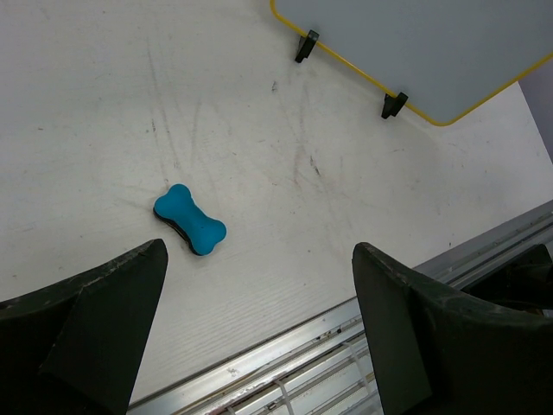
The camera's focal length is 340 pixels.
distance from camera to point (289,345): 36.3 cm
estimated depth of point (416,371): 8.4 cm
estimated depth of point (126,177): 33.4 cm
d(point (416,371), point (514,254)): 55.4 cm
measured depth of point (514,254): 51.9 cm
